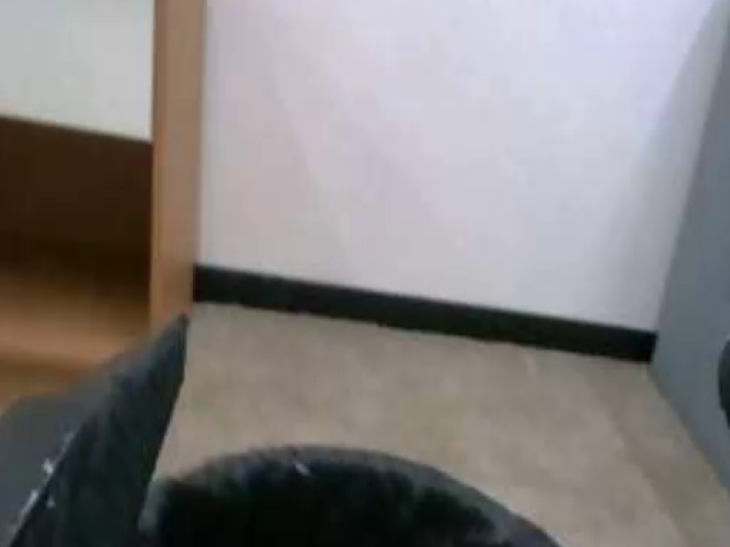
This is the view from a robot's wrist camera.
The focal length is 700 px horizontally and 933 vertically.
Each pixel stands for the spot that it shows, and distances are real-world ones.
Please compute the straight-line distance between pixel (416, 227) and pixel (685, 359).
about 0.478 meters

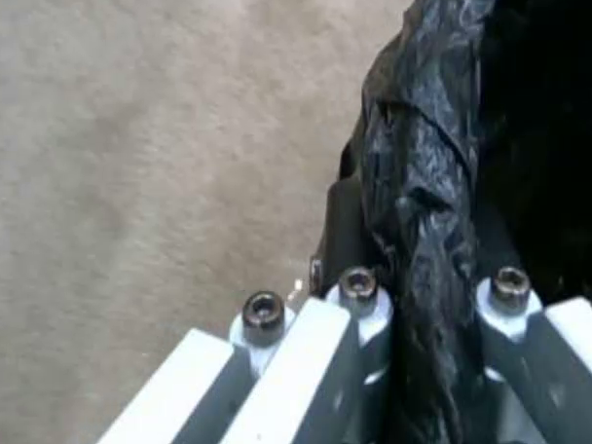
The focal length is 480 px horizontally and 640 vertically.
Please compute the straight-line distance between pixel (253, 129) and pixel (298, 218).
about 0.087 meters

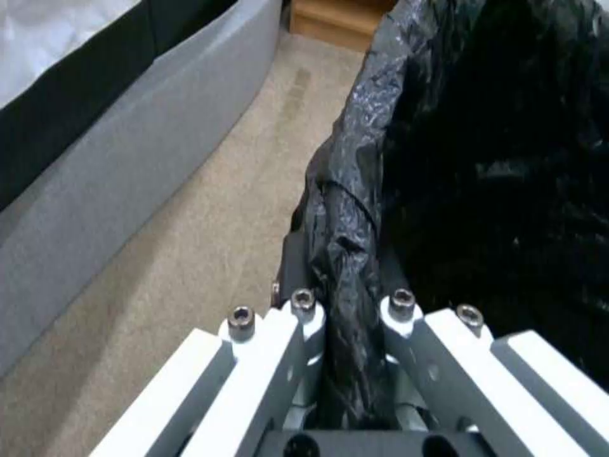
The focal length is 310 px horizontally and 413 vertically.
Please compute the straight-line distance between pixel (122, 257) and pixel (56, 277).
about 0.105 meters

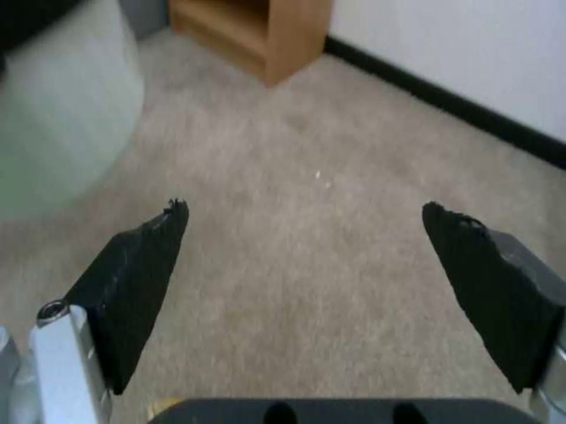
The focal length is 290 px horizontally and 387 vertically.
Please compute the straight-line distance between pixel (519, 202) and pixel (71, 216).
about 0.878 meters

